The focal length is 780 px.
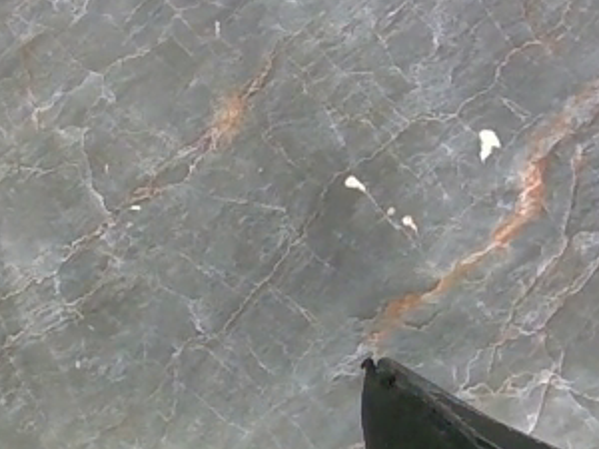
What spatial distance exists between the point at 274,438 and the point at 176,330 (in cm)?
5.5

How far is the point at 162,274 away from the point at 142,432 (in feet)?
0.202

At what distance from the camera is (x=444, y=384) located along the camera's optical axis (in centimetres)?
27.6

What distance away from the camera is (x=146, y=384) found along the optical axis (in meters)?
0.293

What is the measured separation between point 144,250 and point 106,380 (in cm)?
5.3

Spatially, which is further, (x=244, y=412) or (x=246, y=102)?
(x=246, y=102)

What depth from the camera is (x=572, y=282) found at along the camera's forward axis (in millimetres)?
278

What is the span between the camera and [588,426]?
26.7cm

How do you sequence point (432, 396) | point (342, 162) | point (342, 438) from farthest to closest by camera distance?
point (342, 162) > point (342, 438) > point (432, 396)

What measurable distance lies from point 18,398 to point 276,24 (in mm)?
181

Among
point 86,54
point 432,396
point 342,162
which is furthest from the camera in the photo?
point 86,54

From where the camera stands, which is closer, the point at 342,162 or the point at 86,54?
the point at 342,162

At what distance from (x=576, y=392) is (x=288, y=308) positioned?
0.326 feet

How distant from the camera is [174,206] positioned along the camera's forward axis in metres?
0.306

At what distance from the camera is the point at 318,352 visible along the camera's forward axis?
11.23 inches

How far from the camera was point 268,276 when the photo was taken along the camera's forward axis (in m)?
0.294

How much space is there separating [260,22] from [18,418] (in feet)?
0.609

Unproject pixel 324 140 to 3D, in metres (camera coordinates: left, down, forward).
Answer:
(-0.008, -0.031, 0.302)

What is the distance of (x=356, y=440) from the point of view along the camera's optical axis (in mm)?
277

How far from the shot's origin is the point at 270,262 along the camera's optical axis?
0.295 metres

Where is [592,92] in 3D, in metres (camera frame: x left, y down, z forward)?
(-0.098, -0.044, 0.291)

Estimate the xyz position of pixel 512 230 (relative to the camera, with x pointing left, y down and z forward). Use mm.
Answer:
(-72, 3, 285)
